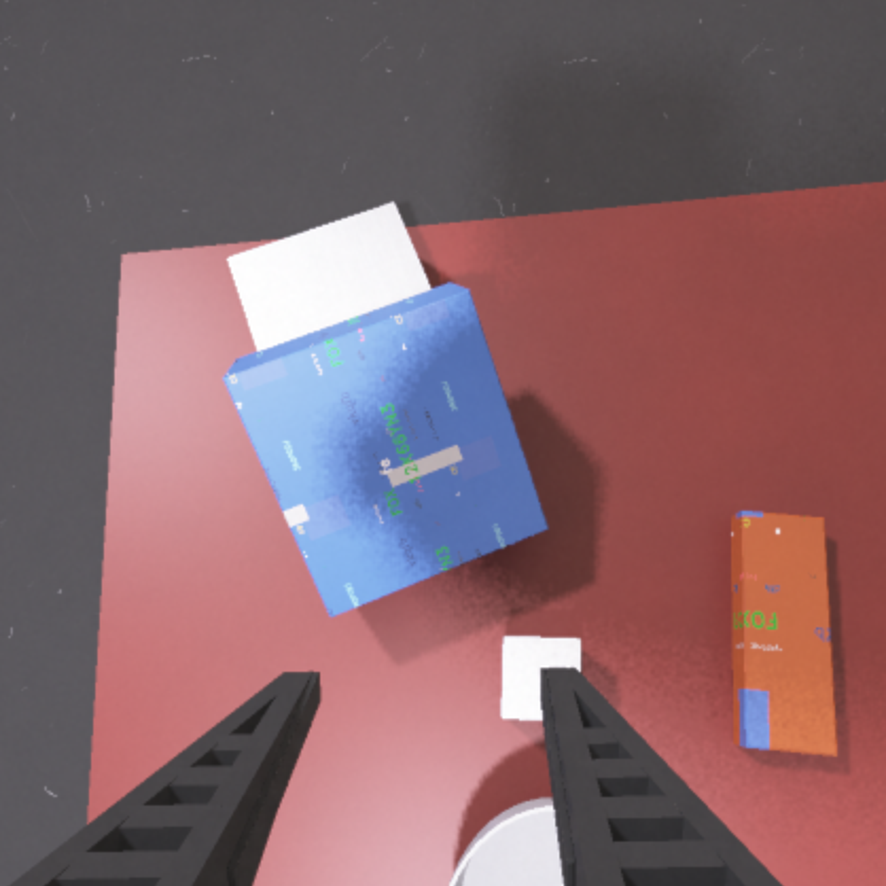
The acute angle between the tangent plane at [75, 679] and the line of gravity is 90 deg.
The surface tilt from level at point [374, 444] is 35 deg.
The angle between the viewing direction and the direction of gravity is 18 deg.
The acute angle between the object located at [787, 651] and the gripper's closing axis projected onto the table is 84 deg.
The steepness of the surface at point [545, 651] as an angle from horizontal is 0 deg.
